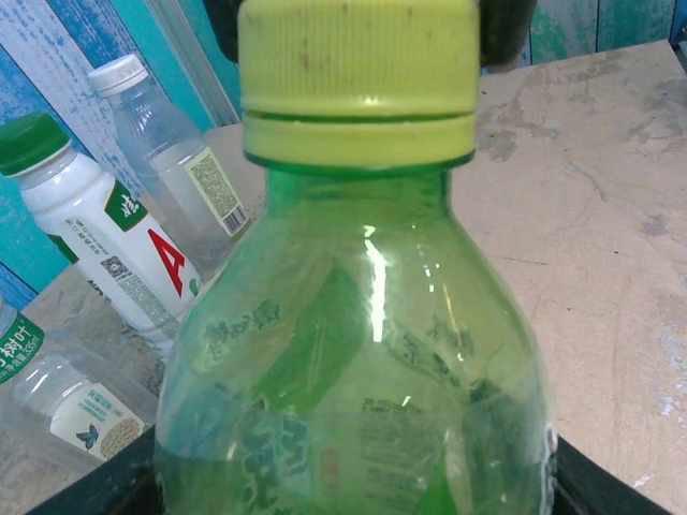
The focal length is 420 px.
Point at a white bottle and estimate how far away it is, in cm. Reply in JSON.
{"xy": [99, 225], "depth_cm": 24.9}
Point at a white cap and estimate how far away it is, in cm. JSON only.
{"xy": [111, 79], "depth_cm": 30.7}
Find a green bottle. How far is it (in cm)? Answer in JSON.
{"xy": [356, 372], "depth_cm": 5.2}
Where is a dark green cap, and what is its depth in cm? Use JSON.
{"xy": [29, 138], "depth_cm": 22.4}
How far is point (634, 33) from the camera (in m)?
0.54
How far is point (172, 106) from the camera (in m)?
0.34
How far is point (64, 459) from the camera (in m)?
0.23
